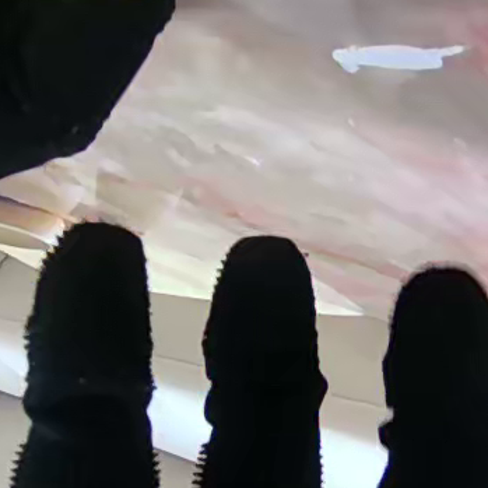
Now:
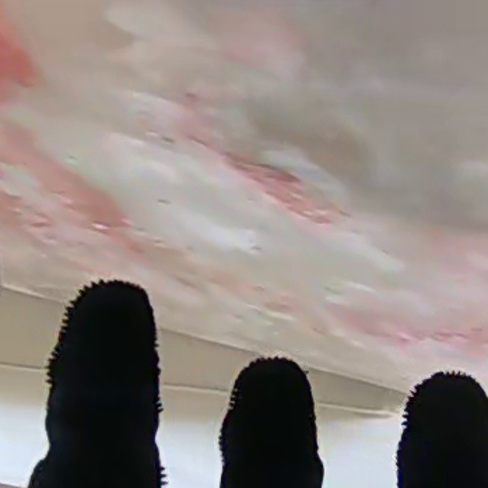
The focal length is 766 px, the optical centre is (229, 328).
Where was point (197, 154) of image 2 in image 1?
out of view
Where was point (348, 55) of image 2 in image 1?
out of view
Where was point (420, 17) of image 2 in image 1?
out of view
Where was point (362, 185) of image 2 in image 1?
out of view
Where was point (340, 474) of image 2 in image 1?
out of view
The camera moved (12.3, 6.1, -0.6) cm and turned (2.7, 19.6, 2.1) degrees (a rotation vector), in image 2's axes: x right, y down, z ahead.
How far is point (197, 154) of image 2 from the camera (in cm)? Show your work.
In image 1: out of view, so can't triangulate
Estimated depth ≈ 25.5 cm
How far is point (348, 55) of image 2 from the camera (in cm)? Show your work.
In image 1: out of view, so can't triangulate
Estimated depth ≈ 18.4 cm
